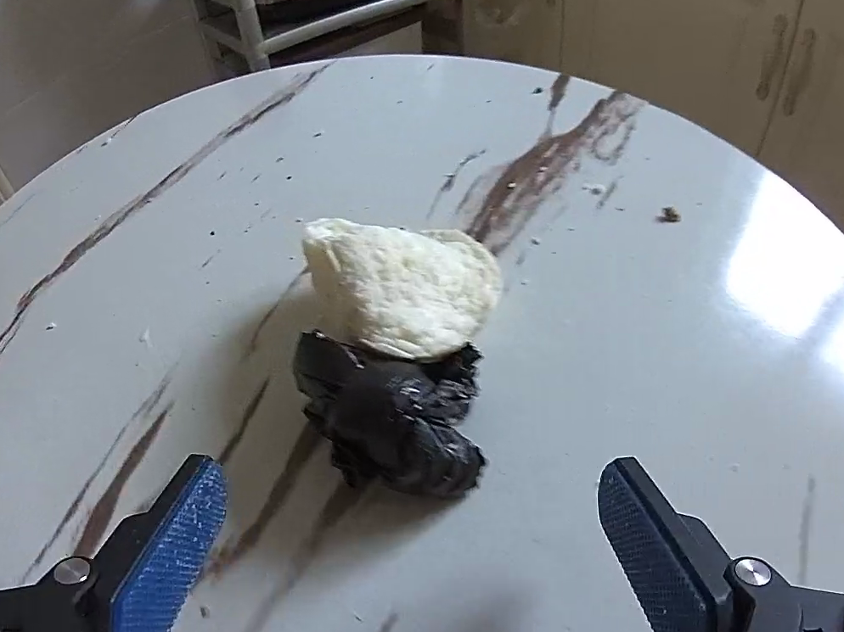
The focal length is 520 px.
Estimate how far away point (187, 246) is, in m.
0.21
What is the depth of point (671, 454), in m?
0.14
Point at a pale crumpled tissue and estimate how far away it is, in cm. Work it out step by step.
Position in the image: (406, 291)
Endpoints: (312, 283), (498, 302)
Size in pixels = √((498 - 312)² + (302 - 283)²) = 187 px
Actual size ≈ 5.4 cm
Depth = focal length × actual size / size in pixels = 520 × 5.4 / 187 = 15.0 cm
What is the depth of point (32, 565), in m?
0.13
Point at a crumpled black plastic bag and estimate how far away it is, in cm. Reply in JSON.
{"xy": [397, 422], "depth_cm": 12.2}
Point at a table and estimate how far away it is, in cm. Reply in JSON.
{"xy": [669, 215], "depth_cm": 19.5}
